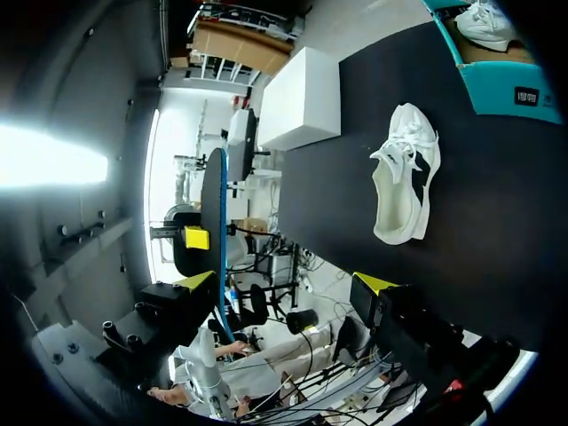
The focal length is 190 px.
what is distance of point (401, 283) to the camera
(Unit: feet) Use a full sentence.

The camera sees point (401, 283) at a depth of 1.1 feet.

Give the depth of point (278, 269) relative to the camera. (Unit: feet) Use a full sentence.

From the lens, point (278, 269) is about 6.6 feet away.

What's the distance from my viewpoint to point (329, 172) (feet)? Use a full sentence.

In camera coordinates, point (329, 172) has a depth of 1.9 feet.

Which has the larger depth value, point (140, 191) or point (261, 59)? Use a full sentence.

Between point (140, 191) and point (261, 59), the object deeper in the scene is point (140, 191).

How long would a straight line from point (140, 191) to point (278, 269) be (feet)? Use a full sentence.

The distance of point (140, 191) from point (278, 269) is about 12.7 feet.

